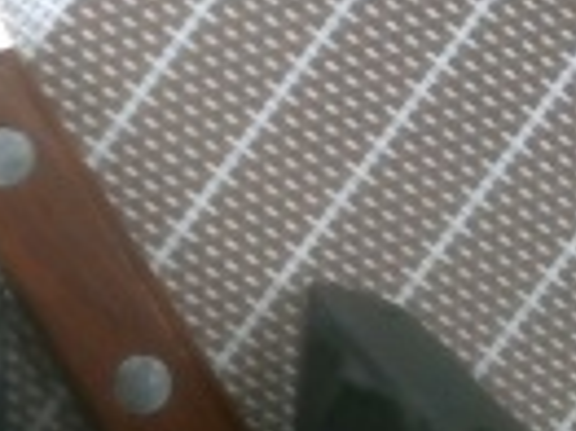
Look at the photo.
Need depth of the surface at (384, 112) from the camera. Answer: About 117 millimeters
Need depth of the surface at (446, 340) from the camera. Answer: About 120 millimeters
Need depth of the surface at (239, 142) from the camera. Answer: About 112 millimeters
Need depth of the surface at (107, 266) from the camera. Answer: About 101 millimeters
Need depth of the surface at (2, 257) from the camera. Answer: About 97 millimeters
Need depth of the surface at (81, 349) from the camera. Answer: About 95 millimeters
